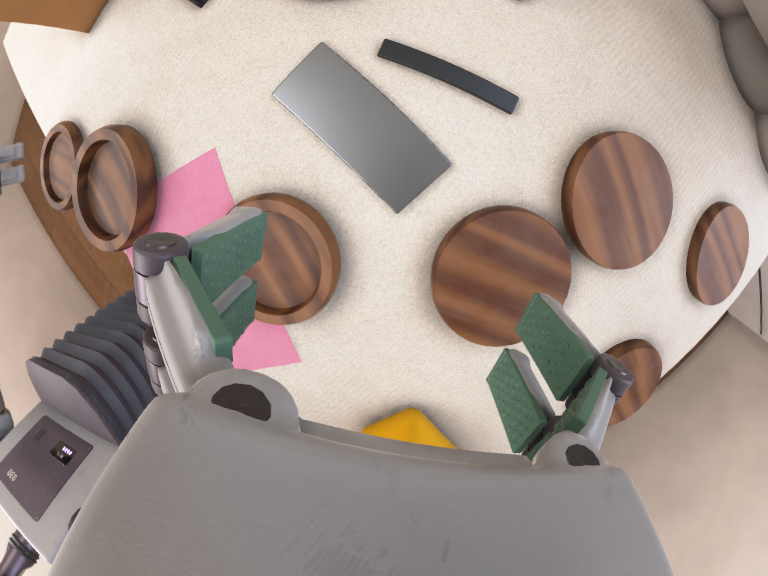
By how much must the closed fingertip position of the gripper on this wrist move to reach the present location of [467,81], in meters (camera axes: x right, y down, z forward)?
(0.091, -0.241, 0.167)

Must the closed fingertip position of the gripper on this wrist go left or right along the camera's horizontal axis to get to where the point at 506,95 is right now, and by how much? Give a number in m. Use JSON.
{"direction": "right", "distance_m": 0.138}

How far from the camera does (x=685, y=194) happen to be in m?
0.312

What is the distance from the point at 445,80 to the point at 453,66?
0.021m

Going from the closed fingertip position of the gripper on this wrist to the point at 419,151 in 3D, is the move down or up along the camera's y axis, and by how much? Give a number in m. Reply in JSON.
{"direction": "up", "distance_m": 0.163}

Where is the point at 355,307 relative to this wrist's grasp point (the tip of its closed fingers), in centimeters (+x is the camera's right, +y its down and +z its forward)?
(-4.1, 1.9, 29.6)

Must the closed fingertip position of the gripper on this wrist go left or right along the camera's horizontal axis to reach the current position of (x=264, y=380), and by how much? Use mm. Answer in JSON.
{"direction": "left", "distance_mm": 20}

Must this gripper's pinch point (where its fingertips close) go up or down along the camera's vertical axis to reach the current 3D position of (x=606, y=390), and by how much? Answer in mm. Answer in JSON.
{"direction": "down", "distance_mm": 20}

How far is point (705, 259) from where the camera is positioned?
320 millimetres

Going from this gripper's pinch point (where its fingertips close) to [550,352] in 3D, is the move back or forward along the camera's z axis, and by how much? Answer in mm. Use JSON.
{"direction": "back", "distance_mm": 27}

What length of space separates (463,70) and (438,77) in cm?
3.1

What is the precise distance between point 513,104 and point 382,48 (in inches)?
6.41

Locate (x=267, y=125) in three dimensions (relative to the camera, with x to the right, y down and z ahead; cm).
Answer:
(-14.4, -20.1, 33.8)

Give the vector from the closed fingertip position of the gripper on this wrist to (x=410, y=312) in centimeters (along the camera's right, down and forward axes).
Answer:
(3.3, 2.5, 29.3)

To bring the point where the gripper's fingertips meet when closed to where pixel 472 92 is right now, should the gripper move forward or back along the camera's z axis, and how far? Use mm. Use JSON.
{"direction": "forward", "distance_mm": 172}

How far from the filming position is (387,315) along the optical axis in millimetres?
426

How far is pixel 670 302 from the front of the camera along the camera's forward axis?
1.250ft

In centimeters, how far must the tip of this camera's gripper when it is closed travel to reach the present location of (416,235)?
26.4

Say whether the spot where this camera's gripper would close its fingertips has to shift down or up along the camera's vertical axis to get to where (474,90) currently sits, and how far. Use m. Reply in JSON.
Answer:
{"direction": "up", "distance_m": 0.231}

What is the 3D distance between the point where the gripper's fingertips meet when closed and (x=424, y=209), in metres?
0.263
